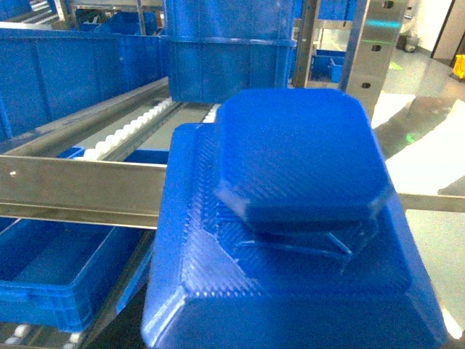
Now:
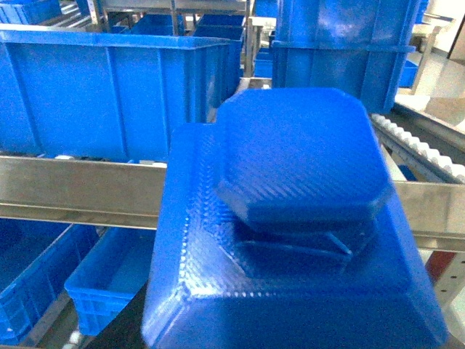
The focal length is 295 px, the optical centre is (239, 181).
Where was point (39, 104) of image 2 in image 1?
out of view
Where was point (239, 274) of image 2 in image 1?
moved
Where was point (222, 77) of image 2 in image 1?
[111, 71]
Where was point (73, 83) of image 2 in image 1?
out of view
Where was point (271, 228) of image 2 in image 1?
on the gripper
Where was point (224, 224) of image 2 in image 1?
moved
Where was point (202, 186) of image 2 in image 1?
moved
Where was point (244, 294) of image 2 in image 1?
moved
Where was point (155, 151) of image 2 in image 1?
out of view
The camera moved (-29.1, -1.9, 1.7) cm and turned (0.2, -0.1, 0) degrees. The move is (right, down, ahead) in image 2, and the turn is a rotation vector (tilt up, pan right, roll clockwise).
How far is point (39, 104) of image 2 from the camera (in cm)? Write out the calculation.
Match in image 1: out of view, so can't triangulate
Depth ≈ 40.7 cm
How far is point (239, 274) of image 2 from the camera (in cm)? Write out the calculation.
Match in image 1: it moved, so can't triangulate
Depth ≈ 5.9 cm
